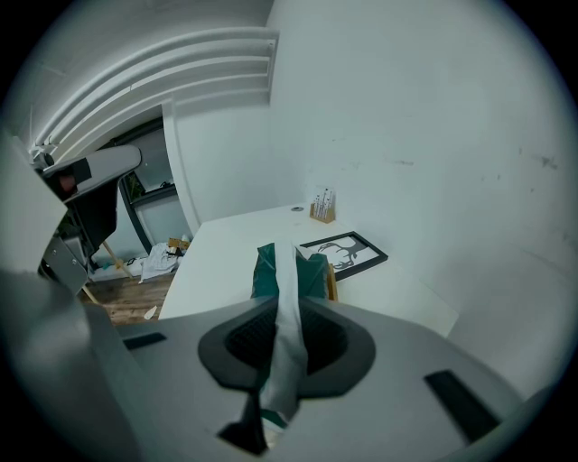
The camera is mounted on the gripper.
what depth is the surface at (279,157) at 105 centimeters from the camera.
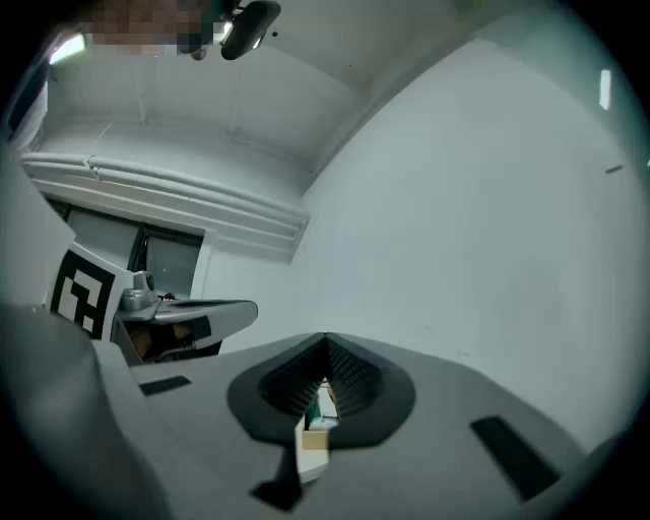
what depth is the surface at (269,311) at 151 centimeters from the camera.
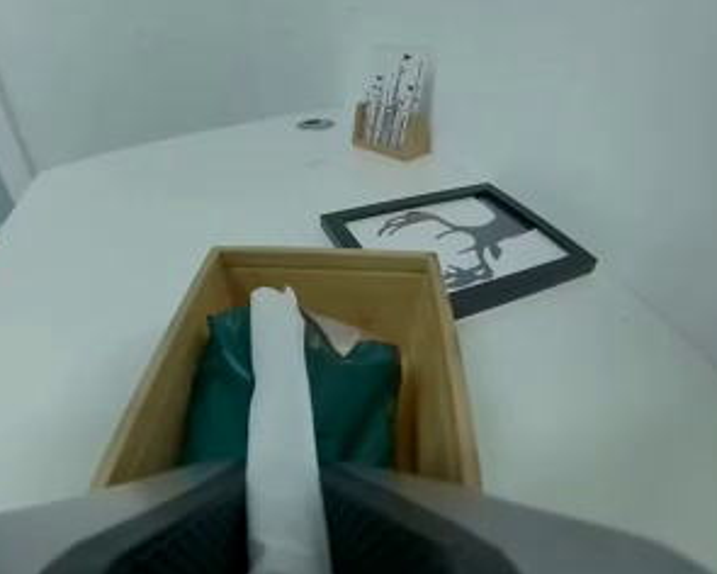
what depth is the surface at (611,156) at 27 centimeters from the camera.
